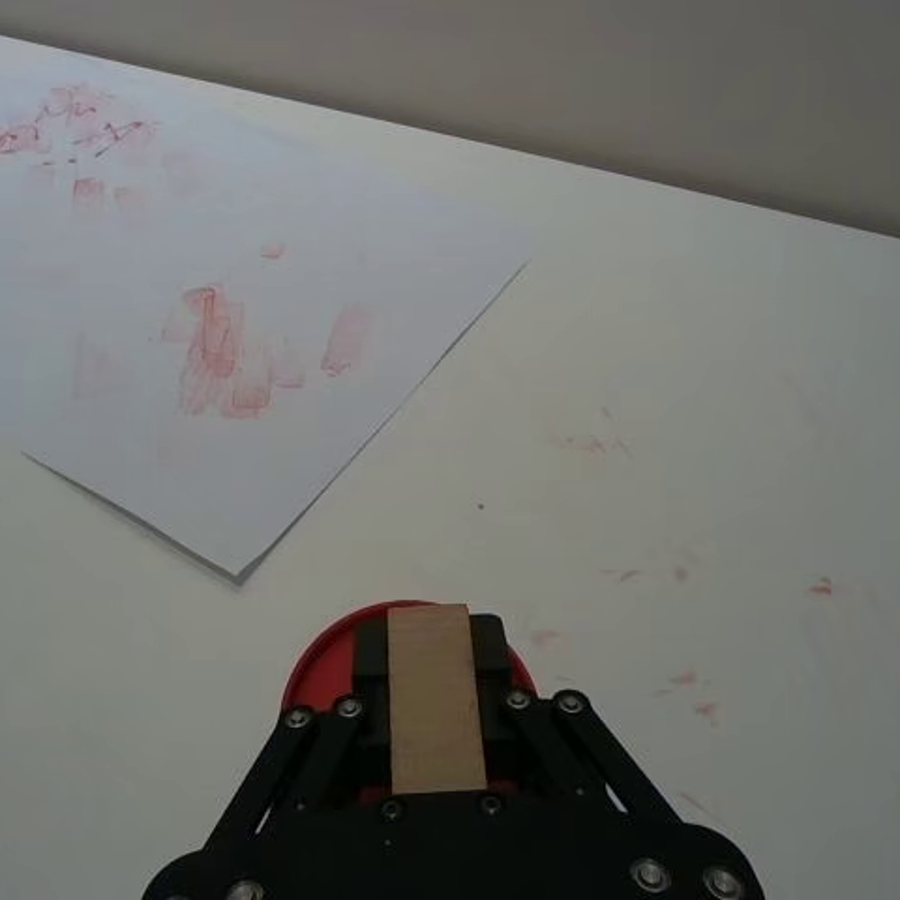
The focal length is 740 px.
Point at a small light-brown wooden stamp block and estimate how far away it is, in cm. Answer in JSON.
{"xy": [434, 704], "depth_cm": 14.4}
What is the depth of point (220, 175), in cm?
34.6
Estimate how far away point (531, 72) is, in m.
0.354
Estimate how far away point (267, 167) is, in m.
0.353
